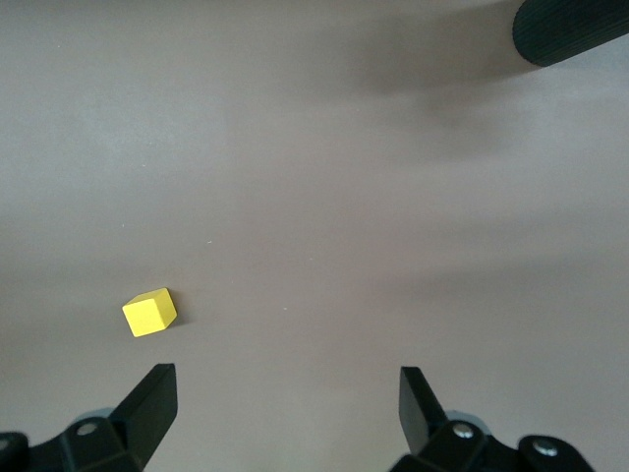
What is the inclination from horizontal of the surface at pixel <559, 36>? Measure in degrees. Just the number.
85
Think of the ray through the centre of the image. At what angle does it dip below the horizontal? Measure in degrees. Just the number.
79
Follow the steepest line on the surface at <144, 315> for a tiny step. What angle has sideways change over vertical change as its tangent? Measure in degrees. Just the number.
89
